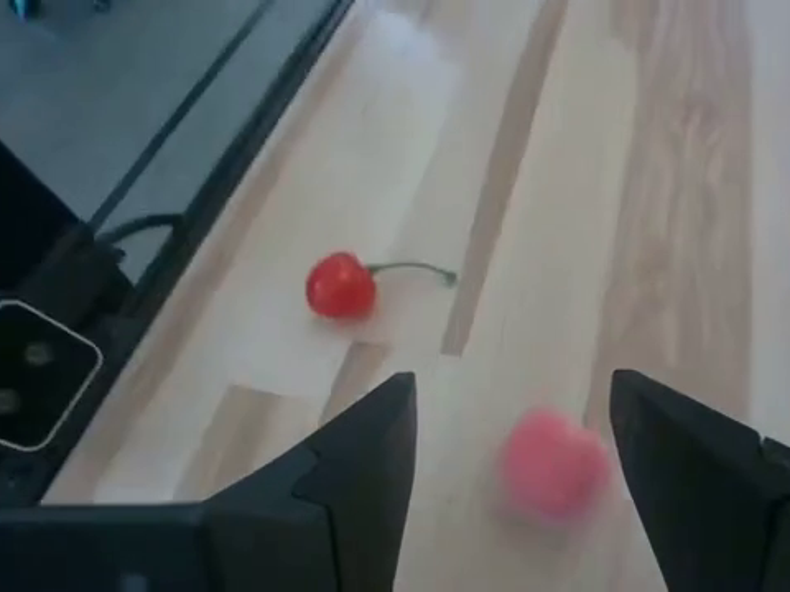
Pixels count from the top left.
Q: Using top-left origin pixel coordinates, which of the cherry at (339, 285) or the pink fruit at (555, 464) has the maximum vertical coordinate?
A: the pink fruit
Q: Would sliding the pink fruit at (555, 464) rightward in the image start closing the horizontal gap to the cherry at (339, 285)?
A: no
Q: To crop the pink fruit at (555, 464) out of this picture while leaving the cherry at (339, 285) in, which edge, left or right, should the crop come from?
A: right
